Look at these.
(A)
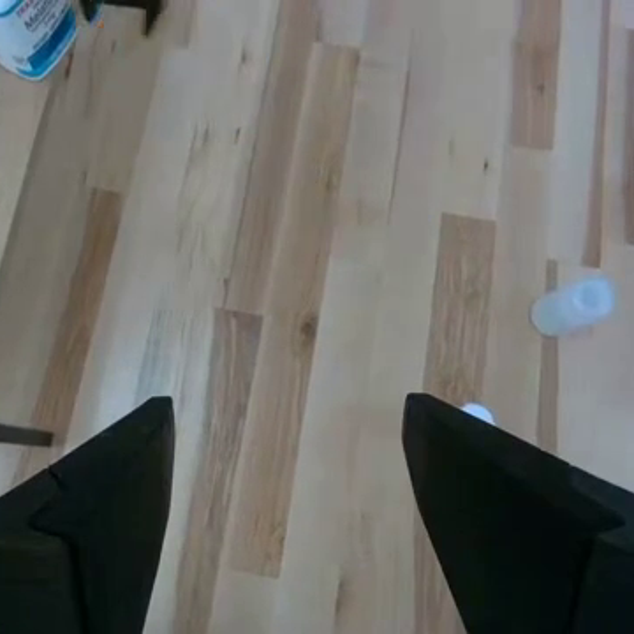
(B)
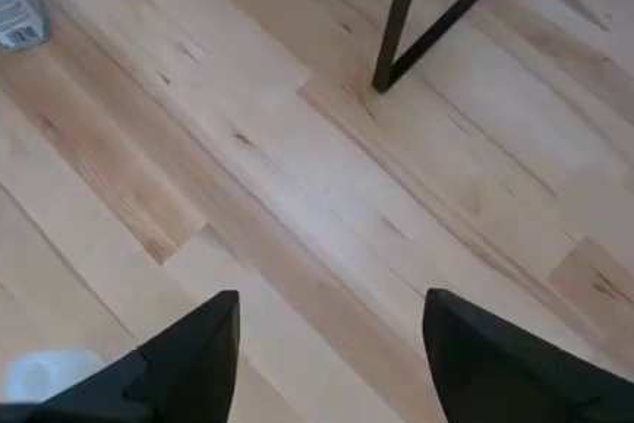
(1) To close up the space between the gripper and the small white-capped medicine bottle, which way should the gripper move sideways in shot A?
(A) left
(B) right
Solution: B
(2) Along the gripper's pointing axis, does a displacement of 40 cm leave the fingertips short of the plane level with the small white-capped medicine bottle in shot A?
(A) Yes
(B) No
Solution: B
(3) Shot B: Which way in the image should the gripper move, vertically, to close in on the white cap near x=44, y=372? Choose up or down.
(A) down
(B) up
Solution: A
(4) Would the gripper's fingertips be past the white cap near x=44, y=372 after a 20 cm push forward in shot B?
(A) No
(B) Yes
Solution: B
